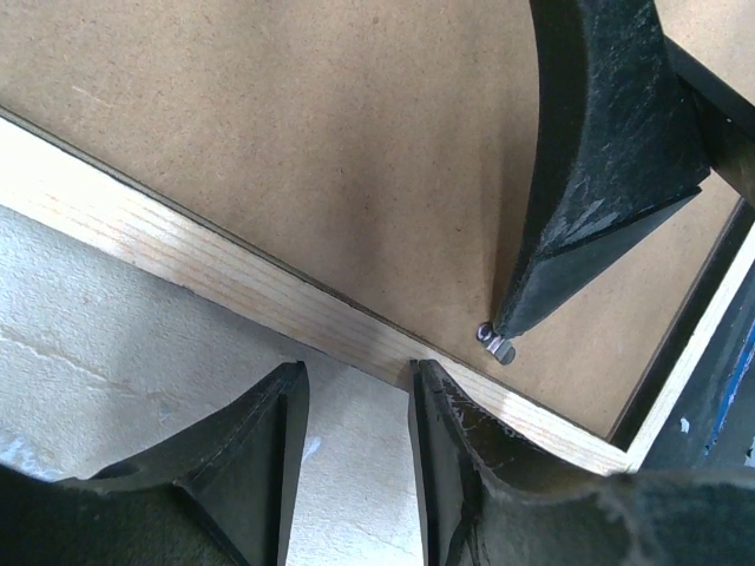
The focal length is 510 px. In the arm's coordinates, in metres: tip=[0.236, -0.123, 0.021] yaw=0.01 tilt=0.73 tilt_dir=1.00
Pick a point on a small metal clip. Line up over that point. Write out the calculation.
Small metal clip: at (497, 343)
Where the gripper would land: (359, 373)
Offset right in the image ~ 0.054 m
Offset up in the image ~ -0.001 m
Image right, in the arm's axes = (cos(yaw), sin(yaw)) = (cos(0.01), sin(0.01)) = (1.000, 0.010)
Image up, in the arm's axes = (-sin(yaw), cos(yaw)) = (-0.010, 1.000)
Move = offset right * image right + offset up * image up = 0.054 * (1.000, 0.010) + (-0.001) * (-0.010, 1.000) = (0.054, 0.000) m
Target = tip + move = (0.236, -0.123) + (0.054, 0.000) = (0.290, -0.123) m
Distance to move = sqrt(0.054**2 + 0.000**2) = 0.054 m
Already lined up (within 0.02 m)? 0.054 >= 0.02, so no
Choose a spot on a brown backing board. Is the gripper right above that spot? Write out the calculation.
Brown backing board: at (291, 142)
Where the gripper would land: (359, 373)
Offset right in the image ~ -0.017 m
Offset up in the image ~ 0.065 m
Image right, in the arm's axes = (cos(yaw), sin(yaw)) = (cos(0.01), sin(0.01)) = (1.000, 0.010)
Image up, in the arm's axes = (-sin(yaw), cos(yaw)) = (-0.010, 1.000)
Move = offset right * image right + offset up * image up = -0.017 * (1.000, 0.010) + 0.065 * (-0.010, 1.000) = (-0.018, 0.065) m
Target = tip + move = (0.236, -0.123) + (-0.018, 0.065) = (0.218, -0.058) m
Distance to move = sqrt((-0.018)**2 + 0.065**2) = 0.067 m
Lined up (within 0.02 m)? 0.067 >= 0.02, so no
